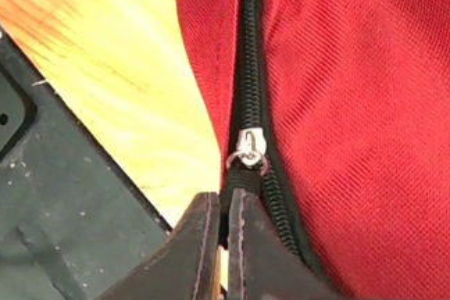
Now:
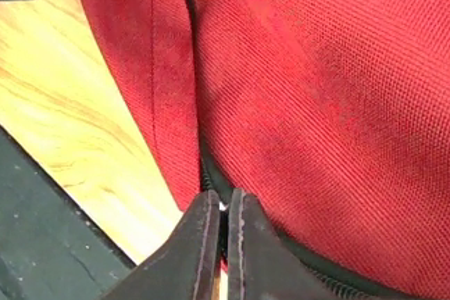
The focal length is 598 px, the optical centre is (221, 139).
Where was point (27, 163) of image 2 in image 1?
[98, 155]
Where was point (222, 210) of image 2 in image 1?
on the gripper
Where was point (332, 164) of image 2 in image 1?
out of view
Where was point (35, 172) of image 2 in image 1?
[108, 167]
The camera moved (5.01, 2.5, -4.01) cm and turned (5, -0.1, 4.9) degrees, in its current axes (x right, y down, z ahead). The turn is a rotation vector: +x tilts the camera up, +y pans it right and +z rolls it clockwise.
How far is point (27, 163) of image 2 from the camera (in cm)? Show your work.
Same point in image 1: (98, 155)
Lens distortion: small
With the camera's turn undone = (98, 155) rotated by (-5, 0.1, -4.9) degrees = (102, 218)
Disparity in x = 102 - 27 = 75 px
Pixels from centre = 102 - 221 = -119 px
Depth = (focal length * move right - pixels from centre * move ahead) / disparity = (598 * 5.01 - (-119) * (-4.01)) / 75 = (2995.98 - 477.19) / 75 = 2518.79 / 75 = 33.6 cm
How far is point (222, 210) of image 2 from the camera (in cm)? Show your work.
Same point in image 1: it moves with the camera, so can't triangulate
Depth by eye ~ 13.4 cm
